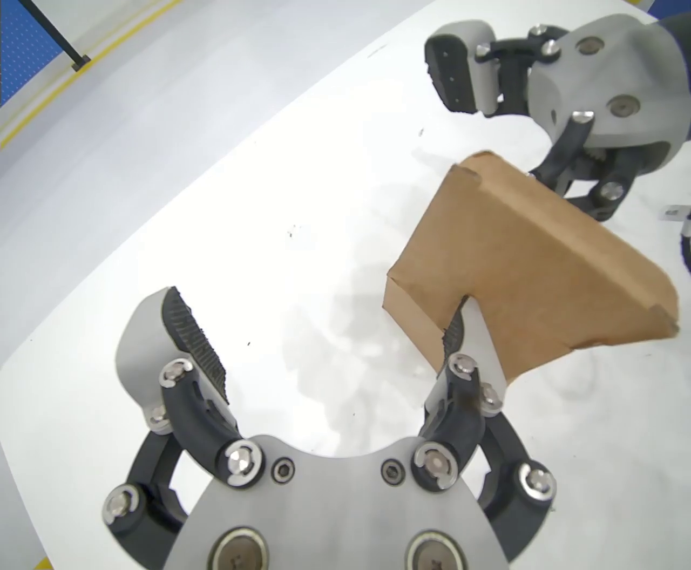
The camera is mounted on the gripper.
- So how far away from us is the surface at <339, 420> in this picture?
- The depth of the surface at <339, 420> is 204 mm.
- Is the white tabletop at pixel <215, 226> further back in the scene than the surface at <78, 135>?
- no
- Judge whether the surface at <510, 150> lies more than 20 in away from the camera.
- no
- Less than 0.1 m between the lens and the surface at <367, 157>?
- no
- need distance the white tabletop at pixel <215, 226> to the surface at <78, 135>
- From the white tabletop at pixel <215, 226> to the surface at <78, 135> it is 1846 mm.
